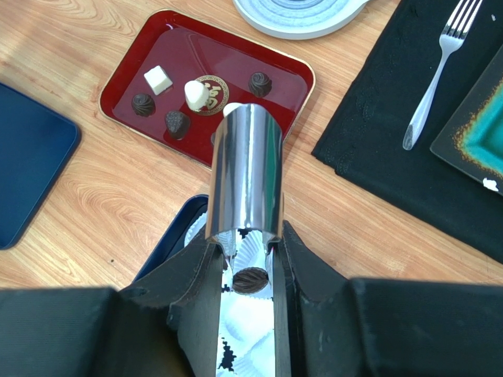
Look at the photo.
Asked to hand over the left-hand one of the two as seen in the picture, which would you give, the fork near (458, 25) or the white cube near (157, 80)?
the white cube
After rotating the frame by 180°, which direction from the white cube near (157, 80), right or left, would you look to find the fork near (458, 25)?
left
